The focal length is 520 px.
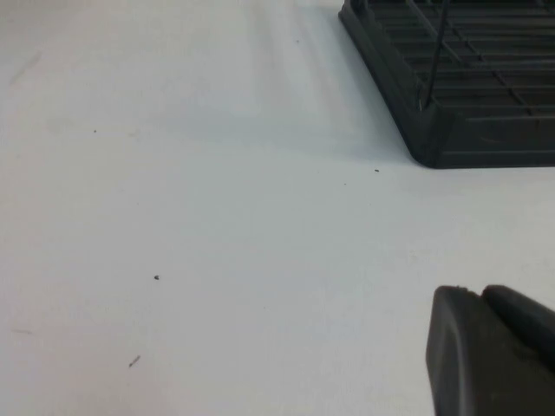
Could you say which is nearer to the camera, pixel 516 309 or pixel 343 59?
pixel 516 309

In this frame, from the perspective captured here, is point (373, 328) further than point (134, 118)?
No

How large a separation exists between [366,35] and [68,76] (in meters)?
0.276

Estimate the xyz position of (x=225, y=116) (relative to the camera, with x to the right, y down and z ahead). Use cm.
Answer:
(-3.9, -8.2, 43.5)

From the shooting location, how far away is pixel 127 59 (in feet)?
1.686

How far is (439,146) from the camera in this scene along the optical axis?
378 mm

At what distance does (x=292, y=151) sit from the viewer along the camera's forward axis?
1.304 ft

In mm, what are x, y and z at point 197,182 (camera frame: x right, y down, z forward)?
(-52, -23, 368)

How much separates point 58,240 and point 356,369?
7.63 inches

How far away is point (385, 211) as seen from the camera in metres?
0.344

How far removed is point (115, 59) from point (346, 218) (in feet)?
1.006

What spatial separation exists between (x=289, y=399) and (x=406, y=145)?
0.770ft

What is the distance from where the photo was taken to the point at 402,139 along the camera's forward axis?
0.411m

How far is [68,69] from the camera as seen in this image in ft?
1.629

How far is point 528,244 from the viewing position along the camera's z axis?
12.54 inches

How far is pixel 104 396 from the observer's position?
244mm

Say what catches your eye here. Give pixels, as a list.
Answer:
- rack [468,104]

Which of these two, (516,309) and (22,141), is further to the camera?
(22,141)
